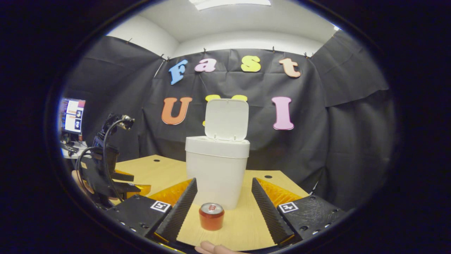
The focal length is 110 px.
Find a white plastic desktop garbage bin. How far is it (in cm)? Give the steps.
Pixel: (216, 150)
Opposite edges: (185, 150), (248, 156)
Size in pixels = √((248 − 185)² + (156 − 150)²) = 63 px
True size ≈ 18.9 cm
Depth = focal length × true size / size in pixels = 110 × 18.9 / 63 = 33.0 cm
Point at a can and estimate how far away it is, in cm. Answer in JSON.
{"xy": [212, 212], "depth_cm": 21.4}
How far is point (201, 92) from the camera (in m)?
0.945
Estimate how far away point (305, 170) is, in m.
0.691
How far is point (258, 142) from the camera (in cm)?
81.1
